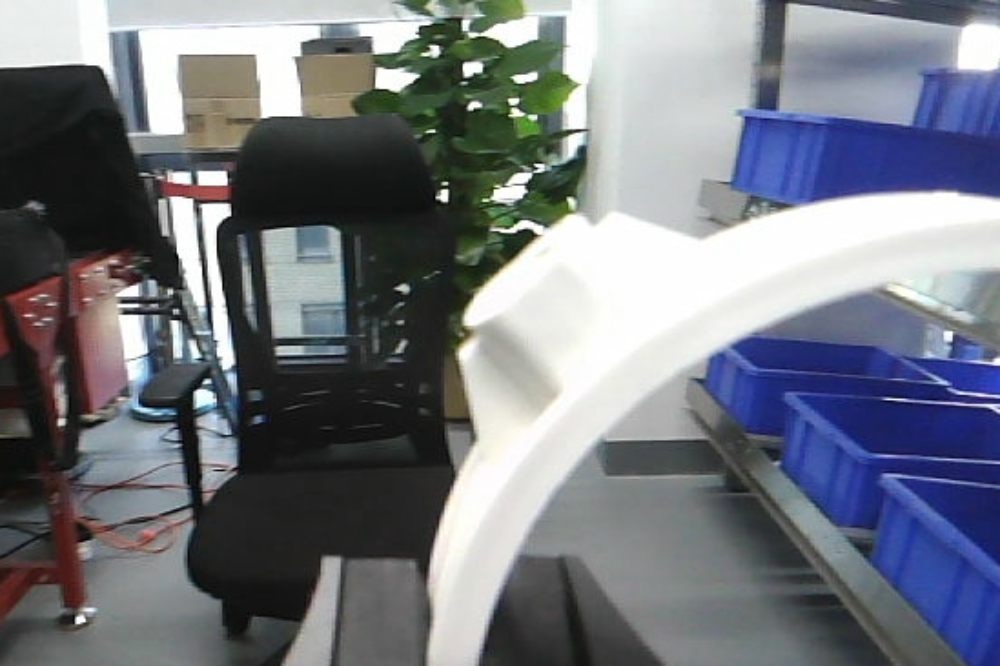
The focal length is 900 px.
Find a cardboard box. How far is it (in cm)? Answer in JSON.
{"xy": [346, 71], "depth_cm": 278.9}
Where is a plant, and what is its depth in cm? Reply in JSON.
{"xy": [476, 102], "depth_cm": 278.0}
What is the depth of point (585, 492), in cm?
254.1
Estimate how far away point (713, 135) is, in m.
2.298
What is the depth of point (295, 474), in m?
1.797
